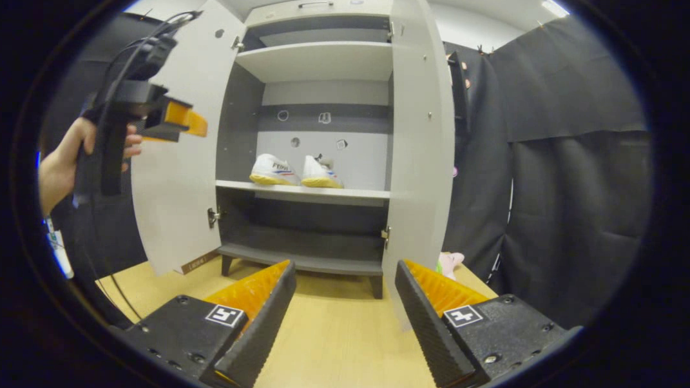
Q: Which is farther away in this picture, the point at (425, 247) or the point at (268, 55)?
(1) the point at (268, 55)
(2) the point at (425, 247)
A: (1)
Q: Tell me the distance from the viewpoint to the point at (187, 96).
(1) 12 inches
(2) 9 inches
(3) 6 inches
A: (1)
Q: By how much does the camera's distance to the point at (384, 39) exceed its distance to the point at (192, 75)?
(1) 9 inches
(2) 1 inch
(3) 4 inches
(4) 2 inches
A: (1)
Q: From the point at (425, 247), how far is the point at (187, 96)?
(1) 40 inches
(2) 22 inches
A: (2)
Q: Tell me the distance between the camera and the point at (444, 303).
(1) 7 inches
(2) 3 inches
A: (2)
